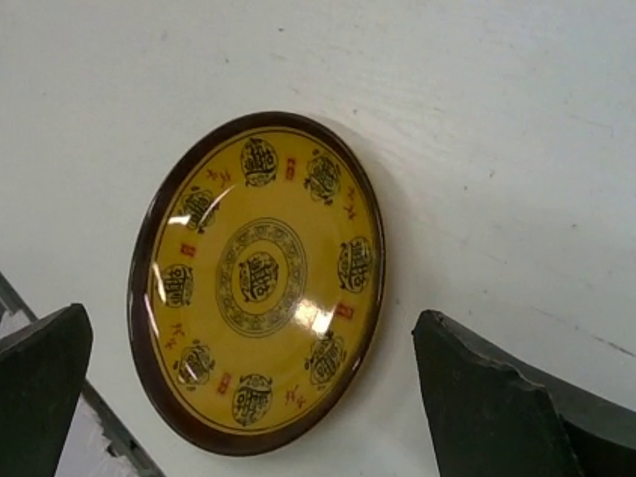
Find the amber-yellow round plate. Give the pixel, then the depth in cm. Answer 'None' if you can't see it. [261, 280], 27 centimetres
